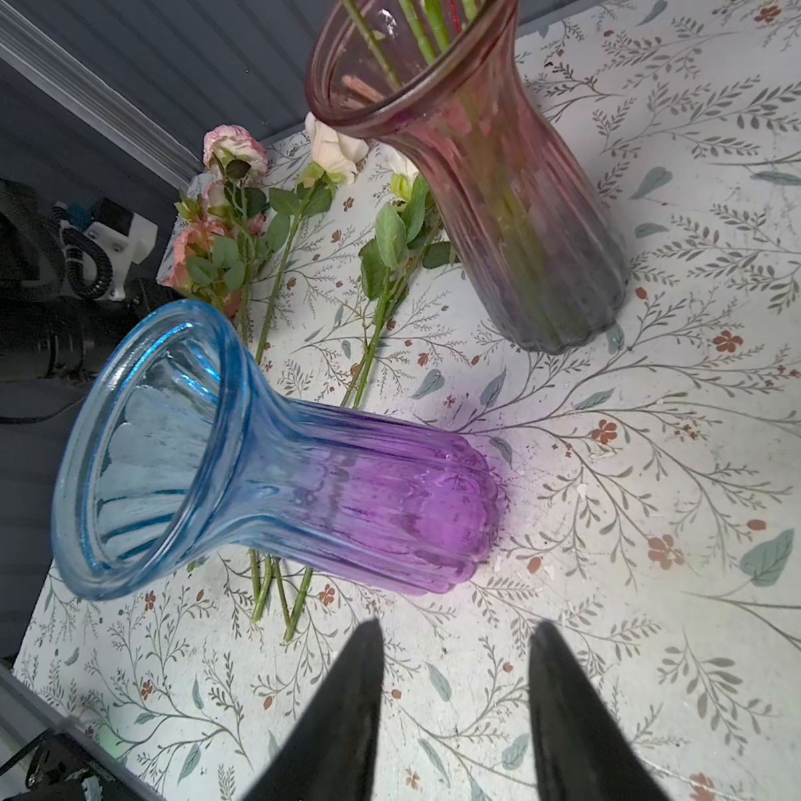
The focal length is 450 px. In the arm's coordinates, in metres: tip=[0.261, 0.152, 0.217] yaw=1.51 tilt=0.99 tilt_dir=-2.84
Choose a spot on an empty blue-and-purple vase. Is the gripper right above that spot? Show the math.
Empty blue-and-purple vase: at (290, 471)
Going straight down, the gripper lands at: (622, 621)
Gap right in the picture ≈ -0.098 m
Gap up in the picture ≈ 0.057 m
Picture right, in the arm's axes = (cos(yaw), sin(yaw)) = (cos(1.51), sin(1.51)) = (0.061, 0.998)
Picture up, in the arm's axes = (-sin(yaw), cos(yaw)) = (-0.998, 0.061)
Move = gap right * picture right + gap up * picture up = -0.098 * (0.061, 0.998) + 0.057 * (-0.998, 0.061) = (-0.063, -0.094) m
New position = tip + move = (0.261, 0.152) + (-0.063, -0.094) = (0.198, 0.058) m
Distance to move = sqrt((-0.063)^2 + (-0.094)^2) = 0.113 m
Lined up (within 0.02 m)? 0.113 >= 0.02, so no
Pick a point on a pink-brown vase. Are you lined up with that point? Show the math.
Pink-brown vase: at (504, 207)
Going straight down, the gripper lands at: (622, 621)
Gap right in the picture ≈ -0.004 m
Gap up in the picture ≈ 0.174 m
Picture right, in the arm's axes = (cos(yaw), sin(yaw)) = (cos(1.51), sin(1.51)) = (0.061, 0.998)
Picture up, in the arm's axes = (-sin(yaw), cos(yaw)) = (-0.998, 0.061)
Move = gap right * picture right + gap up * picture up = -0.004 * (0.061, 0.998) + 0.174 * (-0.998, 0.061) = (-0.174, 0.007) m
New position = tip + move = (0.261, 0.152) + (-0.174, 0.007) = (0.087, 0.159) m
Distance to move = sqrt((-0.174)^2 + 0.007^2) = 0.174 m
Lined up (within 0.02 m)? 0.174 >= 0.02, so no
